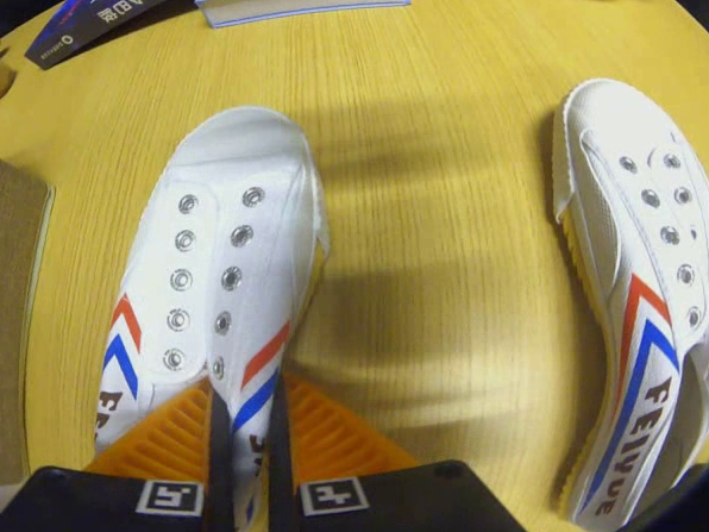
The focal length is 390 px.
Q1. is the wooden table seen at 433,92 further away than 12 centimetres from cam
Yes or no?
A1. Yes

Q2. quick check: the spot at 570,219 or the spot at 110,369 closer to cam?
A2. The spot at 110,369

Q3. ok so the spot at 516,56 and the spot at 293,246, which one is further away from the camera in this shot
A3. The spot at 516,56

